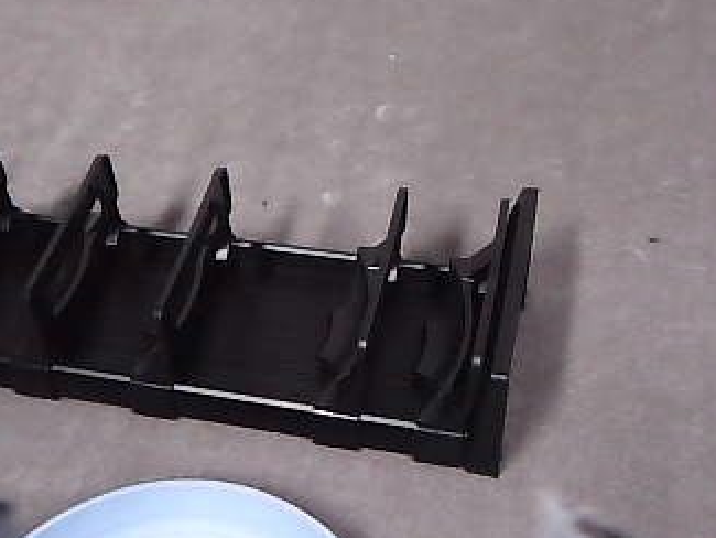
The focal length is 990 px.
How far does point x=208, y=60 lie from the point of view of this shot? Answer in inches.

27.7

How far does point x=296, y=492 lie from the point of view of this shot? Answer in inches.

18.7

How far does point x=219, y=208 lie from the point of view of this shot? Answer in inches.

20.6

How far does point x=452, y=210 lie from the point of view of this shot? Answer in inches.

23.5

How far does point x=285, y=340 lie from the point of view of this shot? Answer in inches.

20.7

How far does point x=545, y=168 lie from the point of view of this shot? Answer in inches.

24.2

